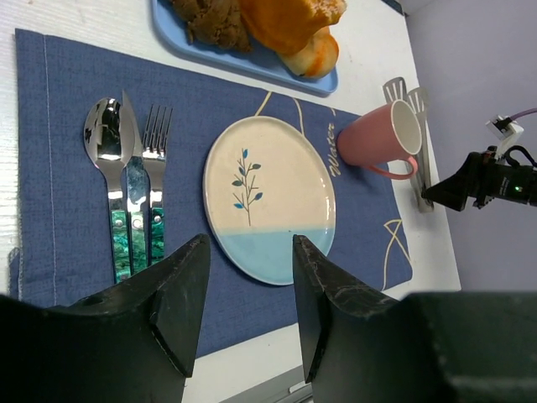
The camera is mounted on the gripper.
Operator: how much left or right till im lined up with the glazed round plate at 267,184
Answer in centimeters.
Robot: Right by 1.0 cm
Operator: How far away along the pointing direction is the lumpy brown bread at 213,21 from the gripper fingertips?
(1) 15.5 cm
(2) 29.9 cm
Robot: (2)
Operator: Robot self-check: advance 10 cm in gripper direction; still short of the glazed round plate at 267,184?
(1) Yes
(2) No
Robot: (1)
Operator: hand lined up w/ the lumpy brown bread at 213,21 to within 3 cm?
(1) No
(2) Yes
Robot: (1)
